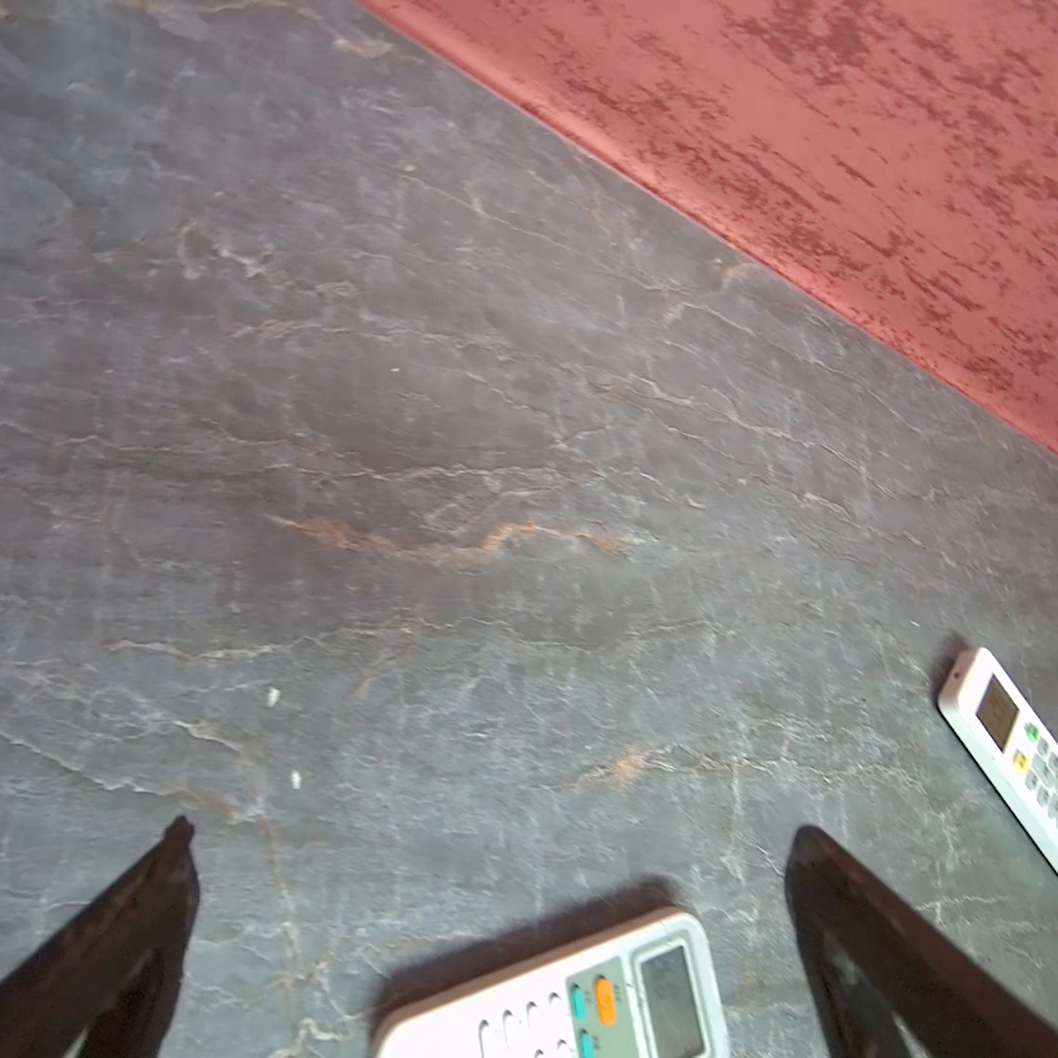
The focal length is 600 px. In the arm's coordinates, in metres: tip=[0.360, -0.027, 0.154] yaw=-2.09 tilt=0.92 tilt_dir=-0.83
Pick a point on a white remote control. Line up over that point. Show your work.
White remote control: at (1054, 802)
Going straight down, the gripper lands at: (337, 826)
Offset right in the image: about 0.414 m
Offset up in the image: about 0.002 m
Image right, in the arm's axes = (cos(yaw), sin(yaw)) = (cos(-2.09), sin(-2.09)) = (-0.496, -0.868)
Image up, in the arm's axes = (-sin(yaw), cos(yaw)) = (0.868, -0.496)
Move = offset right * image right + offset up * image up = 0.414 * (-0.496, -0.868) + 0.002 * (0.868, -0.496) = (-0.204, -0.360) m
New position = tip + move = (0.360, -0.027) + (-0.204, -0.360) = (0.156, -0.387) m
Length of the move = sqrt((-0.204)^2 + (-0.360)^2) = 0.414 m
Lined up to begin with (within 0.02 m)? 0.414 >= 0.02, so no
